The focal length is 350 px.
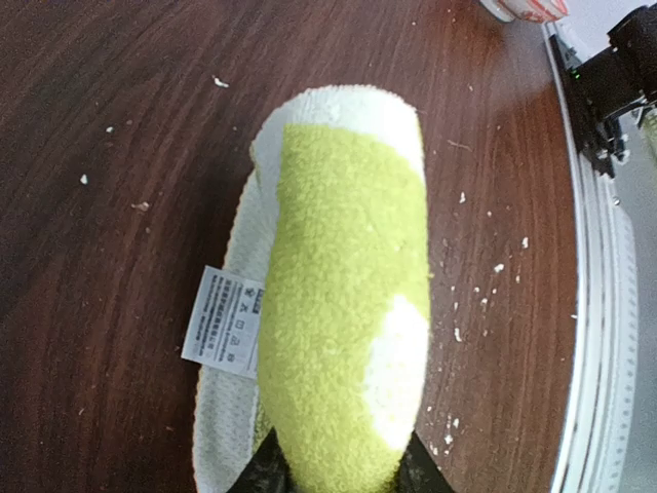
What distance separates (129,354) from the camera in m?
0.092

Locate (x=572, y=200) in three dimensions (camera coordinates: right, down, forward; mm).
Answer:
(181, -43, 222)

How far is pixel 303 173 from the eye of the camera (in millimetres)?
73

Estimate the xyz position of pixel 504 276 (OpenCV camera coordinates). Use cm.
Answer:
(8.8, 1.0, 16.7)

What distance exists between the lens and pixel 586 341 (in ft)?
0.635

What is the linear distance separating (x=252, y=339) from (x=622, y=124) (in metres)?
0.528

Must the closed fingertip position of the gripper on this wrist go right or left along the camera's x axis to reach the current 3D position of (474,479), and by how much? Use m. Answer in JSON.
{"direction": "right", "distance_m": 0.064}

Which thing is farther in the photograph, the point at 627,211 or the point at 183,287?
the point at 627,211

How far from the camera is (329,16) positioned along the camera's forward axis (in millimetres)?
161

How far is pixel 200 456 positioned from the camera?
91mm

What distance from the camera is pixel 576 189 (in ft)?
0.757

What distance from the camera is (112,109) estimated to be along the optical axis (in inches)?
4.13

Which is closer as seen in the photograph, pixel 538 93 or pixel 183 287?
pixel 183 287

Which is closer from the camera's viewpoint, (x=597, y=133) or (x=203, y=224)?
(x=203, y=224)

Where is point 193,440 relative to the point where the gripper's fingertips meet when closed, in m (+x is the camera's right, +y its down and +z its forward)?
(-0.047, 0.006, 0.001)

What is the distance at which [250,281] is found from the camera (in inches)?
4.20

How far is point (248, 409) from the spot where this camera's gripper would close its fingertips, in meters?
0.029

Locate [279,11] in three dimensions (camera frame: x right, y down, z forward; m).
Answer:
(-0.030, -0.128, 0.148)

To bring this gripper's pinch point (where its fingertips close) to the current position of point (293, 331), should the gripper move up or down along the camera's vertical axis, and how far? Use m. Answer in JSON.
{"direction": "up", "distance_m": 0.038}

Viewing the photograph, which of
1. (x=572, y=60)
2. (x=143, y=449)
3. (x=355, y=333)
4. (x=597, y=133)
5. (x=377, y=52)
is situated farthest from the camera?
(x=572, y=60)

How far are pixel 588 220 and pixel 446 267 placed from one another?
0.177m

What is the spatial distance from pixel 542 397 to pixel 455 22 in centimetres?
27.1

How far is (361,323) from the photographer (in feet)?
0.219

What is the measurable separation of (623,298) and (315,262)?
1.002ft

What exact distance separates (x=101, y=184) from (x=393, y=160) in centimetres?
9.7

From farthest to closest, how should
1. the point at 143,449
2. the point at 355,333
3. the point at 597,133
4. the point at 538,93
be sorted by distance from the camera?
the point at 597,133 > the point at 538,93 > the point at 143,449 > the point at 355,333

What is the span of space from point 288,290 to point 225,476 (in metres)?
0.069
